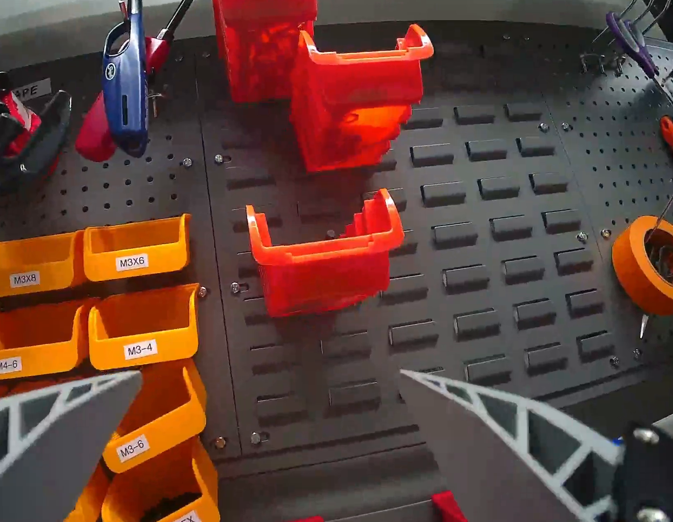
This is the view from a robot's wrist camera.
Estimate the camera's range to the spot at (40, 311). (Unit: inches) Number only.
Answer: 13.7
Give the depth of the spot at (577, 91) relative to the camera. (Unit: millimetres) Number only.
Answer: 571
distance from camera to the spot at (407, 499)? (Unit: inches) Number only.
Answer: 15.4
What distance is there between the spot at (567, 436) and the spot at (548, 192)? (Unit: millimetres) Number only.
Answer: 505
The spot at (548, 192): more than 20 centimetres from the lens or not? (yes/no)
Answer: yes
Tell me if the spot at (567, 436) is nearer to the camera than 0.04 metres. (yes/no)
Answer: no
